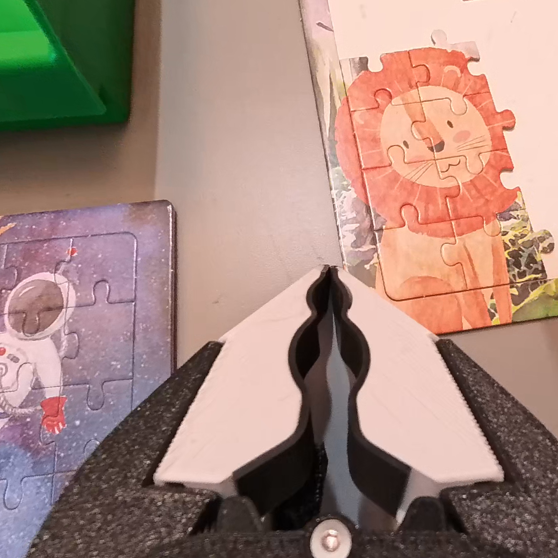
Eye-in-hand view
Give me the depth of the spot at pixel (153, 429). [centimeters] That's 7.5 cm.
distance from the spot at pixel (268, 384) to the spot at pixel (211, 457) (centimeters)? ~2.0 cm
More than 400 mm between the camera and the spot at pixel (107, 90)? No
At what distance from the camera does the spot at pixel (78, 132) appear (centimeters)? Estimated at 19.7 cm.
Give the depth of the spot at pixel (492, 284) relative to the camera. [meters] 0.141 m from the camera.
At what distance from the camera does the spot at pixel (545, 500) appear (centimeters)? Roughly 5.2 cm from the viewpoint.
